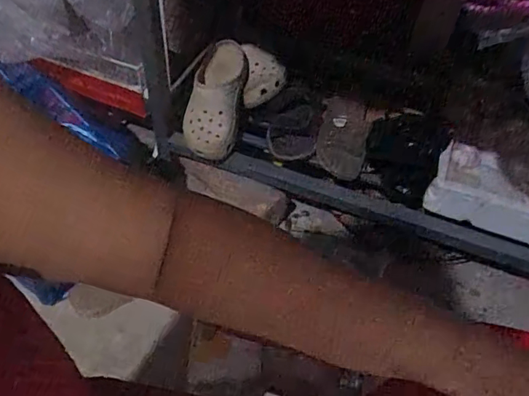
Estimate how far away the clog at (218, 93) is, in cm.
93.3
